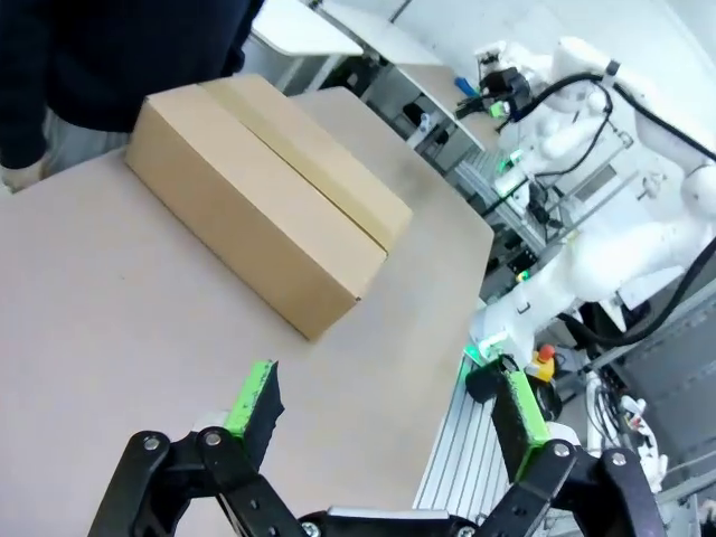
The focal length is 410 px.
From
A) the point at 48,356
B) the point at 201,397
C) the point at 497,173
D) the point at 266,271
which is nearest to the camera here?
the point at 48,356

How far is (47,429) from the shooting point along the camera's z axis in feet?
0.858

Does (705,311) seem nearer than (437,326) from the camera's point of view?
No

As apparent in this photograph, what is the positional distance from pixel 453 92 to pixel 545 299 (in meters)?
1.547

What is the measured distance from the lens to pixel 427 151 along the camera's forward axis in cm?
314.9

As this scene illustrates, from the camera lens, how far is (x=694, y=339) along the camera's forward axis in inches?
93.65

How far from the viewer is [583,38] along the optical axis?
2.416m

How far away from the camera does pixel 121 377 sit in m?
0.335

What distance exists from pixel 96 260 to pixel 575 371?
4.038 feet

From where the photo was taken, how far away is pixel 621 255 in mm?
734

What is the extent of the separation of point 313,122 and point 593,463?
0.610 m

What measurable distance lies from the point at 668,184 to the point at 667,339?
126.9 centimetres

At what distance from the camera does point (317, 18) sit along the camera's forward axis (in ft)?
4.595

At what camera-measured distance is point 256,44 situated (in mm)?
1181

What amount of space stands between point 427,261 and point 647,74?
3033 millimetres

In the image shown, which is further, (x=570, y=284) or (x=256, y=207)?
(x=570, y=284)

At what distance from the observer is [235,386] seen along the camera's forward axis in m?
0.406

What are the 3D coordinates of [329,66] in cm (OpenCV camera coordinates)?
(-14.2, -102.9, 182.5)

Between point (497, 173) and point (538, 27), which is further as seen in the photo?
point (538, 27)

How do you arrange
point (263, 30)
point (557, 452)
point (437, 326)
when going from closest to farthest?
1. point (557, 452)
2. point (437, 326)
3. point (263, 30)

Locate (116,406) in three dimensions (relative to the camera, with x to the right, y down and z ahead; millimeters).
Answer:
(-224, 123, 316)

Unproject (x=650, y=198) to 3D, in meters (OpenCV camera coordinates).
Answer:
(2.163, -0.562, 2.414)

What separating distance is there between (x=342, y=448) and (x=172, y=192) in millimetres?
371
